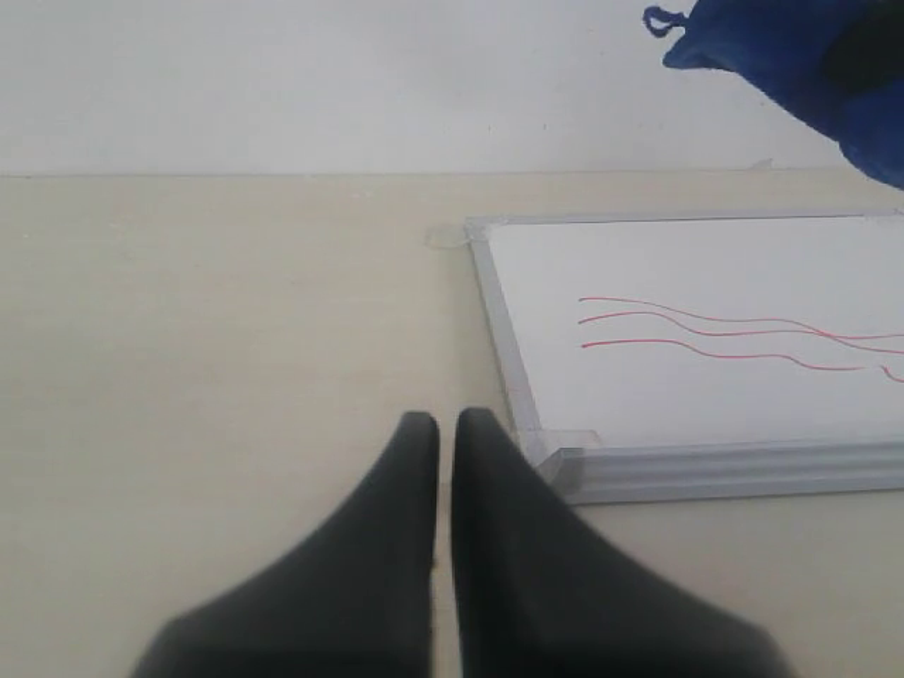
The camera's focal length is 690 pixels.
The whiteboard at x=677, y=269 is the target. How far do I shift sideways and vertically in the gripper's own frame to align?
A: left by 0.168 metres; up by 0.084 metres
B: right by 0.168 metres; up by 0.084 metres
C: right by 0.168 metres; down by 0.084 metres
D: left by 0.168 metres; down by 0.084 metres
C
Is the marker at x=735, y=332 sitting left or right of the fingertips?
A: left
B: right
B
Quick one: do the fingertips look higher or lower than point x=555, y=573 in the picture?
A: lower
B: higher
B
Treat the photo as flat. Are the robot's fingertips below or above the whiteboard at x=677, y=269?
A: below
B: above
A
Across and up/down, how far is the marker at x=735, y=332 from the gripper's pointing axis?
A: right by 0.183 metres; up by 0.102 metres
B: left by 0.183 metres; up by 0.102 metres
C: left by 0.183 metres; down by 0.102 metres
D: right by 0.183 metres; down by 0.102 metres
D
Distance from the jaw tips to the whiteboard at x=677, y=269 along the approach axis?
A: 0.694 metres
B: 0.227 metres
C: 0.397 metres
C
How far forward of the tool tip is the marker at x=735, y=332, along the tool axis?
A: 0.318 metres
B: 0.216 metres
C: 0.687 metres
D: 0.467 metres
A
